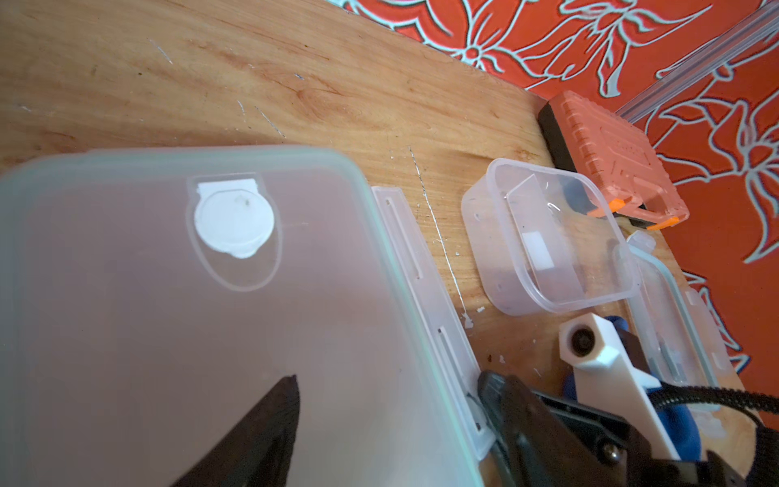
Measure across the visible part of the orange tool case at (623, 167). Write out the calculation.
True span ≈ 31.0 cm
Edge pixels: (545, 105), (686, 218)
Span in the image = √((686 − 545)² + (218 − 105)²) = 181 px
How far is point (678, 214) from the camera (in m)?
0.466
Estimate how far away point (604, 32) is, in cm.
47.1
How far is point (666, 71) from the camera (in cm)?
57.4
